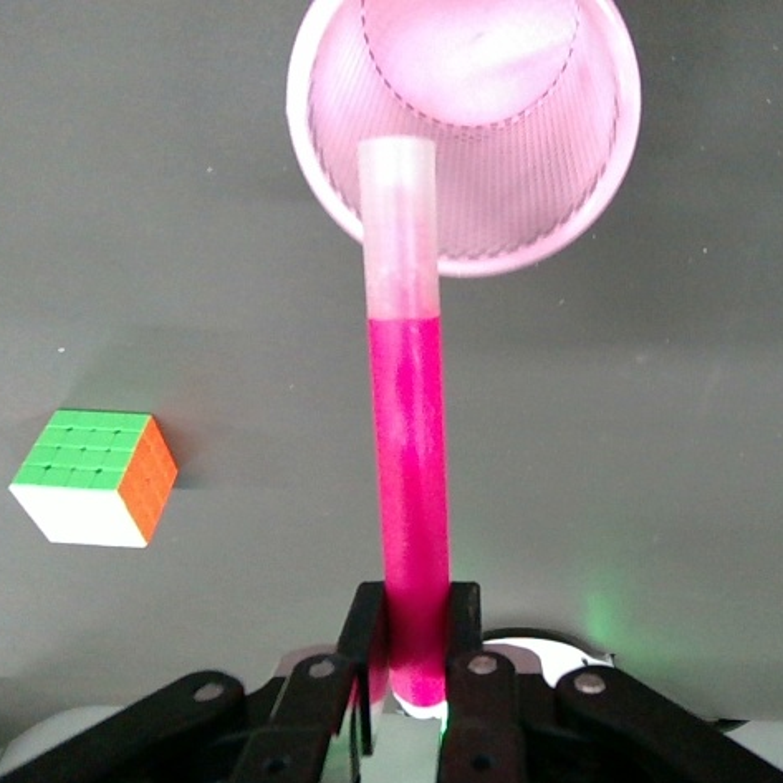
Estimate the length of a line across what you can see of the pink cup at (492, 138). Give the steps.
Real size ≈ 8.9 cm
Opposite edges: (292, 138), (634, 138)
Apparent size = 634 − 292 = 342 px
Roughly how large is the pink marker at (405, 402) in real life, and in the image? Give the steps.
Real size ≈ 12.7 cm
Opposite edges: (396, 137), (416, 715)
Apparent size = √((416 − 396)² + (715 − 137)²) = 578 px
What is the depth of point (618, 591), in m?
0.542
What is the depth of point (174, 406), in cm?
39.0
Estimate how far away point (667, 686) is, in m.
0.695
